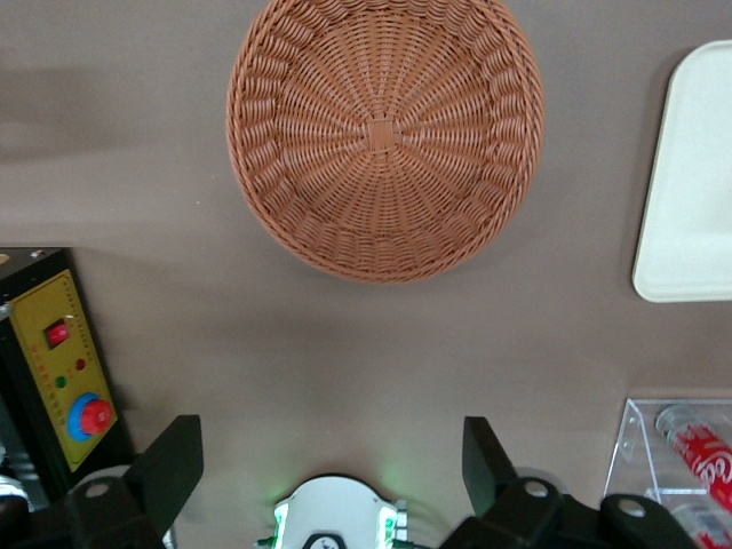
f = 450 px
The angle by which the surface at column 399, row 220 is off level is 3 degrees.
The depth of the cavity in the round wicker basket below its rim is 4.6 cm.
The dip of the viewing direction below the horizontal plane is 67 degrees.
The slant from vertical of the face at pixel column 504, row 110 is 26 degrees.
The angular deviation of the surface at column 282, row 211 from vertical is 31 degrees.
